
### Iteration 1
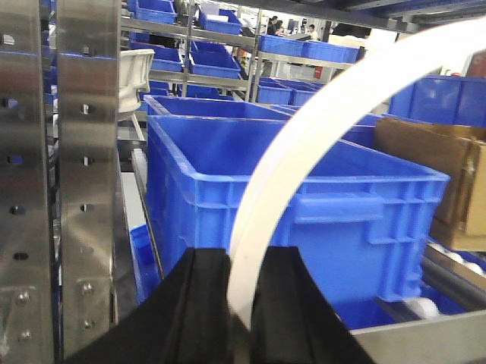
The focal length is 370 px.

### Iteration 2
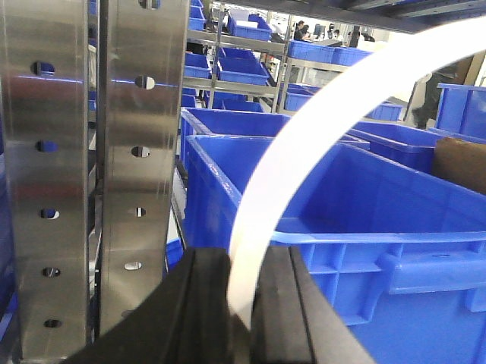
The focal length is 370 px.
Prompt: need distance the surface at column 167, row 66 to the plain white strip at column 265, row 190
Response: 165 millimeters

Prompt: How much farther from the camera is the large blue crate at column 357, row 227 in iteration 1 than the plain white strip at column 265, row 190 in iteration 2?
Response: 355 millimeters

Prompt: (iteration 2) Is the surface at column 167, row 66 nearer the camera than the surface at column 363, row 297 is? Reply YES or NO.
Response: YES

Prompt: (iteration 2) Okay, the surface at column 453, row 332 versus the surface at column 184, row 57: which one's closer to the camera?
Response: the surface at column 184, row 57

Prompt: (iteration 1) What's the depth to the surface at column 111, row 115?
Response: 349 millimeters

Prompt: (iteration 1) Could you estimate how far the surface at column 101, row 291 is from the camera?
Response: 411 millimeters

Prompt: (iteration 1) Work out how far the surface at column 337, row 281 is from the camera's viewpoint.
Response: 465 millimeters

